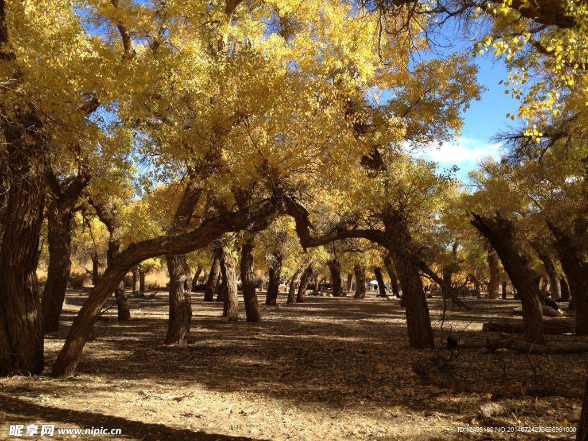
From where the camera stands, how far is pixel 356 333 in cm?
1262

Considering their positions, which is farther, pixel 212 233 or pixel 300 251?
pixel 300 251

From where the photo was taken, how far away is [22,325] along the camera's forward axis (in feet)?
20.6

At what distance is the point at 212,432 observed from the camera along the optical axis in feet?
14.8

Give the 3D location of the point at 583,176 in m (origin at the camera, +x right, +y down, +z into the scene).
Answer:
(7.36, -1.12, 11.07)

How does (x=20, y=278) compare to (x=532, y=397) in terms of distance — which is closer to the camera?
(x=532, y=397)

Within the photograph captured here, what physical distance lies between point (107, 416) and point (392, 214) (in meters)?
6.17

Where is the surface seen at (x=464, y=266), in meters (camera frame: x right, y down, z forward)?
(13.41, 3.63, 34.12)

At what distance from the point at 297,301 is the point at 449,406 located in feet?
75.6

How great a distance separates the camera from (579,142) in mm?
10734

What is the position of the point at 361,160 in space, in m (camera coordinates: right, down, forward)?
(1.47, -1.30, 9.45)

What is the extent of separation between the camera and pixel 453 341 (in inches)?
347

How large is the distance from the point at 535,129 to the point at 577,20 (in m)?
0.87

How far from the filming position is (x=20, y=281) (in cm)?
632

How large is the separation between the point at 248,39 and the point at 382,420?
27.7 ft

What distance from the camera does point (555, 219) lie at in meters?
11.5

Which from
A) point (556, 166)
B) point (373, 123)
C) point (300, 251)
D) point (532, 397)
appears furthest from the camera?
point (300, 251)

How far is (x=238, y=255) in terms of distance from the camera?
19516mm

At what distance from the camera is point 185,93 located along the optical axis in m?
8.67

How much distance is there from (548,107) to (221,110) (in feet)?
17.5

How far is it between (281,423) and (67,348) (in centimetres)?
373

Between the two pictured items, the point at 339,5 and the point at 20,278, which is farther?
the point at 339,5

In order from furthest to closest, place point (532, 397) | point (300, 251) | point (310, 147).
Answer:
1. point (300, 251)
2. point (310, 147)
3. point (532, 397)
